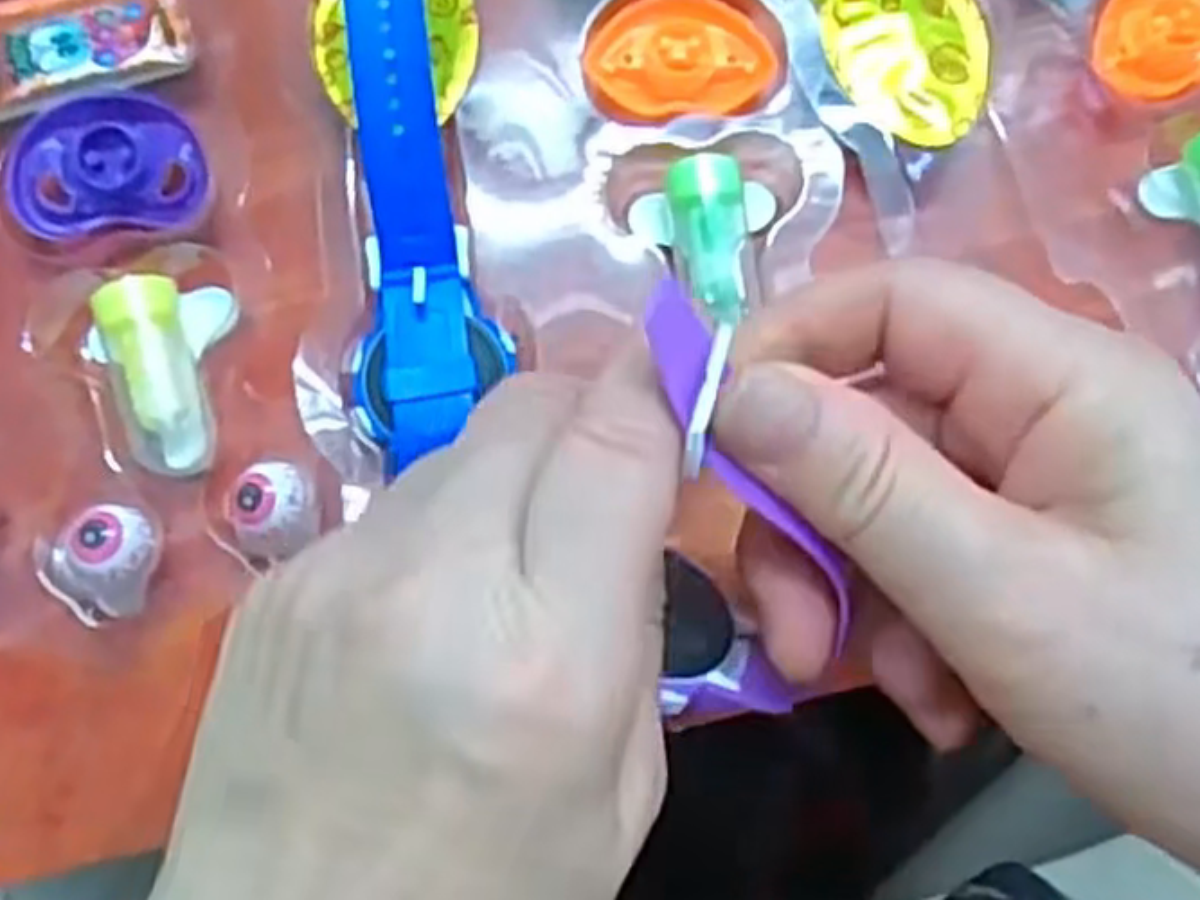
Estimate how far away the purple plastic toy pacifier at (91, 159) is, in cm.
30.3
